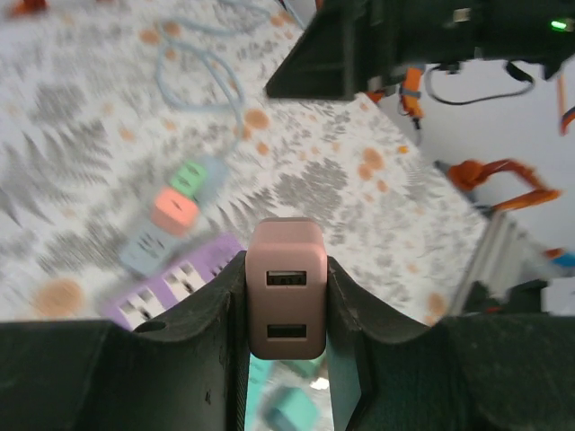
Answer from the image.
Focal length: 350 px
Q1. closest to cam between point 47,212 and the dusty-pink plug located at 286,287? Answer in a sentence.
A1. Looking at point 47,212 and the dusty-pink plug located at 286,287, the camera sits closer to the dusty-pink plug located at 286,287.

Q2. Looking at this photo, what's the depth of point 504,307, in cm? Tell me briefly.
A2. Looking through the camera, point 504,307 is about 58.0 cm away.

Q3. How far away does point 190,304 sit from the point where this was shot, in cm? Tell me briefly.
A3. Point 190,304 appears at a camera distance of 8.9 cm.

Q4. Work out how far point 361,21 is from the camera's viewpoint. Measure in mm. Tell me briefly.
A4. Along the camera's viewing axis, point 361,21 is 230 mm out.

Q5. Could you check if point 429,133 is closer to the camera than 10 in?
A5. no

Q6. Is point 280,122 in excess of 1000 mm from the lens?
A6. no

